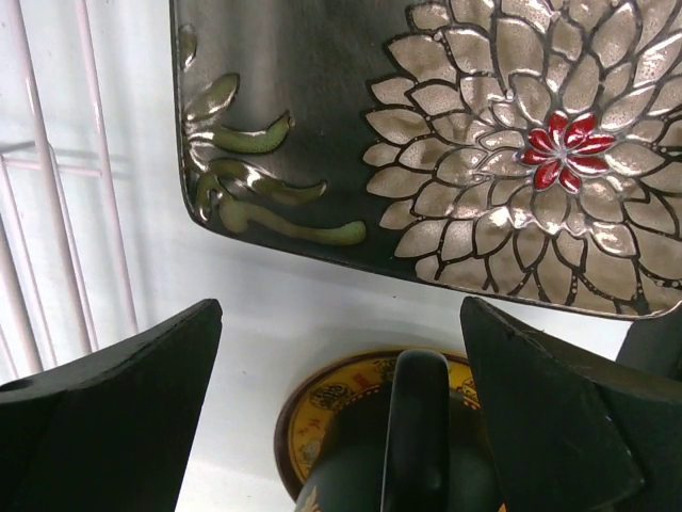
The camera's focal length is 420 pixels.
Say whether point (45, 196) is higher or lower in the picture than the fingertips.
higher
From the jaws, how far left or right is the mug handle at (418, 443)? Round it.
right by 0.03 metres
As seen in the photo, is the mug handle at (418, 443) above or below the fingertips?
below
